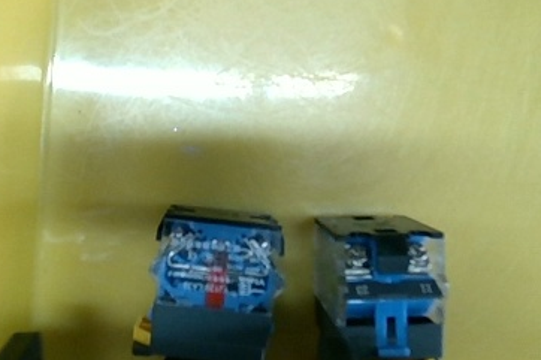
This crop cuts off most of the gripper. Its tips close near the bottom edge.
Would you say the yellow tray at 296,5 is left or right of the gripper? right
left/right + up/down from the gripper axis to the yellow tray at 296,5 right by 3.5 centimeters; up by 10.2 centimeters
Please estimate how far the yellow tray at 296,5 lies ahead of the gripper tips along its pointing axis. 3.2 centimeters
